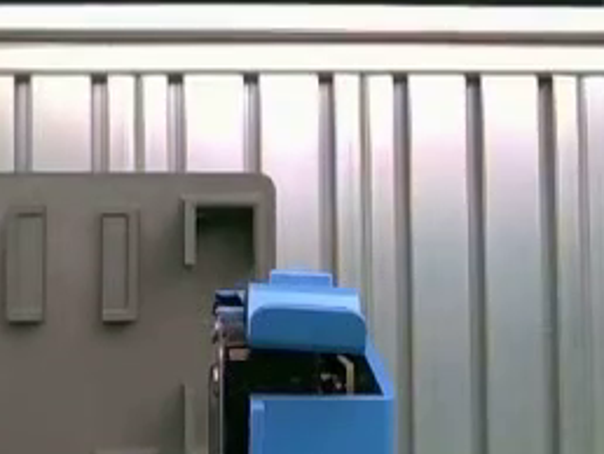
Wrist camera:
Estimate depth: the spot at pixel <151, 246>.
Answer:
Approximately 0.469 m.
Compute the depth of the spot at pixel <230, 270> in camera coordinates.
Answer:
About 0.476 m from the camera.
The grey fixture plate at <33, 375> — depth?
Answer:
Its depth is about 0.459 m.
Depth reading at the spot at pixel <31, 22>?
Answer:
That's 0.471 m.
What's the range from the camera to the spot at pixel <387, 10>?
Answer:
0.497 m from the camera.
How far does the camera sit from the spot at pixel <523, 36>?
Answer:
Approximately 0.509 m.
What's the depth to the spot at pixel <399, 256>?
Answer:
Depth: 0.496 m.
